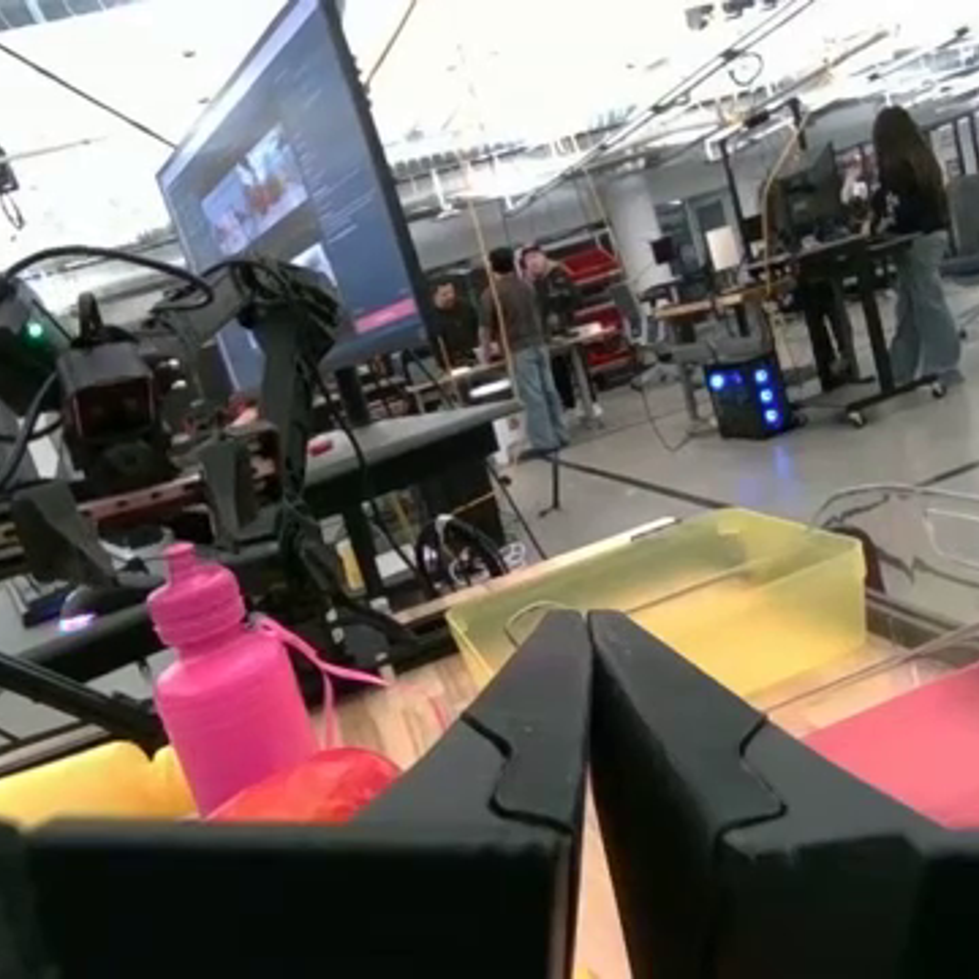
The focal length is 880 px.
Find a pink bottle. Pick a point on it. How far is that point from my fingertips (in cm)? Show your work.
Where the fingertips would meet: at (586, 642), depth ≈ 10.9 cm
Pink bottle: at (232, 705), depth ≈ 43.0 cm
Forward = object depth − fingertip depth = 43.0 − 10.9 = 32.1 cm
Right of the fingertips ≈ -14.2 cm
Down from the fingertips ≈ 8.6 cm
Distance = √(forward² + right² + down²) = √(32.1² + (-14.2)² + 8.6²) = 36.1 cm
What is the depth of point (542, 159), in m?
5.557
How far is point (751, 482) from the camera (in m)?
4.232
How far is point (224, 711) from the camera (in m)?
0.428
